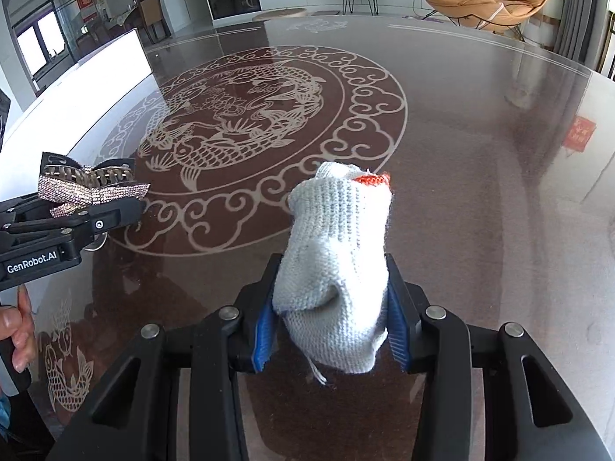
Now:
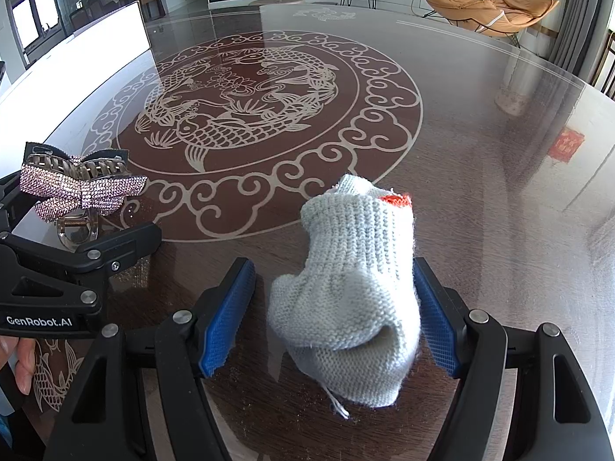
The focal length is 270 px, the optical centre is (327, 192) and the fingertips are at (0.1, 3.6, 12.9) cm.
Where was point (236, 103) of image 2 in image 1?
[227, 123]
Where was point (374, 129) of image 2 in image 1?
[356, 138]
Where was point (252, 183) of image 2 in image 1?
[238, 200]
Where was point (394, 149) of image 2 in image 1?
[375, 157]
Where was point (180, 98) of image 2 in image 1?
[178, 122]
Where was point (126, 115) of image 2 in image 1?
[130, 141]
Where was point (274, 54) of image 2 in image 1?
[265, 72]
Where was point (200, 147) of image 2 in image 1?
[194, 168]
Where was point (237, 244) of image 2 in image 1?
[223, 257]
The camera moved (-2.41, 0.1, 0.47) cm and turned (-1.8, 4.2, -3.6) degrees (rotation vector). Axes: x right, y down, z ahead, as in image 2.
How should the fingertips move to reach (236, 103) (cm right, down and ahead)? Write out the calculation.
In image 1: (227, 123)
Lens distortion: small
Corrected for the turn = (227, 123) rotated by (1.8, -4.2, 3.6) degrees = (208, 105)
Disparity in x = 208 - 236 = -28 px
Pixels from centre = 208 - 327 = -119 px
Depth = (focal length · move right - pixels from centre · move ahead) / disparity = (270 · (-2.41) - (-119) · 0.47) / (-28) = (-650.7 - (-55.93)) / (-28) = -594.77 / (-28) = 21.2 cm
Right of the camera ≈ -7.7 cm
Down from the camera ≈ -7.6 cm
Offset = (right, down, depth) - fingertips = (-7.7, -7.6, 21.2) - (0.1, 3.6, 12.9) = (-7.8, -11.2, 8.3) cm
Is that point where the fingertips would close? no
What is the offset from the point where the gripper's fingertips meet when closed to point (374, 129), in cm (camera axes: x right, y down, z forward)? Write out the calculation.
In image 1: (356, 138)
Lens distortion: small
Corrected for the turn = (356, 138) rotated by (1.8, -4.2, 3.6) degrees = (340, 131)
Disparity in x = 340 - 374 = -34 px
Pixels from centre = 340 - 327 = 13 px
Depth = (focal length · move right - pixels from centre · move ahead) / disparity = (270 · (-2.41) - 13 · 0.47) / (-34) = (-650.7 - 6.11) / (-34) = -656.81 / (-34) = 19.3 cm
Right of the camera ≈ 3.5 cm
Down from the camera ≈ -4.6 cm
Offset = (right, down, depth) - fingertips = (3.5, -4.6, 19.3) - (0.1, 3.6, 12.9) = (3.4, -8.2, 6.4) cm
Is that point where the fingertips would close? no
